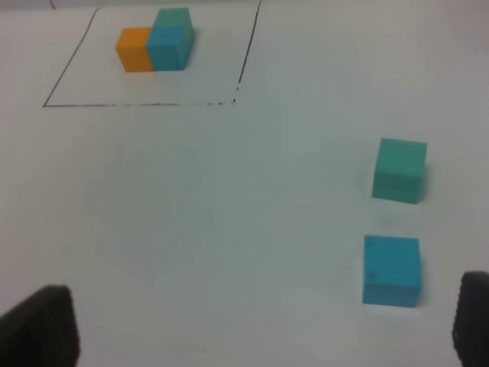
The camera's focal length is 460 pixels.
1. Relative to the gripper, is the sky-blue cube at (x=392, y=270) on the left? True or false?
false
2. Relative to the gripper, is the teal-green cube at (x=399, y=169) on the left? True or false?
false
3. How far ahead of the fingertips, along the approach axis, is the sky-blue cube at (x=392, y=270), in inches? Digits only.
7
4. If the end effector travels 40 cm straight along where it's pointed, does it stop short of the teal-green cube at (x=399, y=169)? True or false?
false
